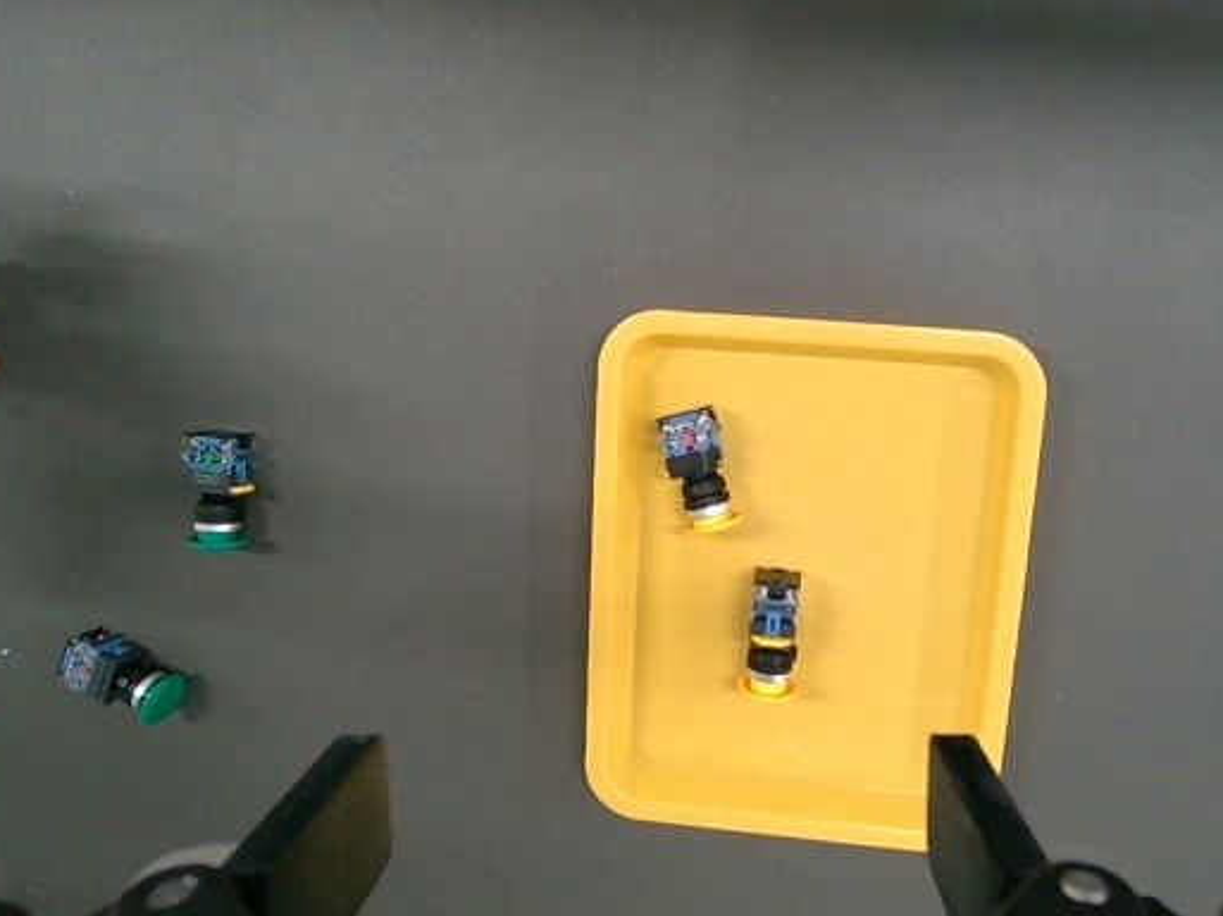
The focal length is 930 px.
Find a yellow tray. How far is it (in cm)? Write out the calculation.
Location: (880, 444)
Edges: (792, 836), (825, 322)
Span in the image = sqrt((825 - 792)^2 + (836 - 322)^2) = 515 px
Physical span: about 33.7 cm
Distance from the camera = focal length * physical span / span in the image = 930 * 33.7 / 515 = 60.9 cm
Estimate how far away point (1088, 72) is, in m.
0.534
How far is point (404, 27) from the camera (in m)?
0.576
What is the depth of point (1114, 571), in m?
0.579
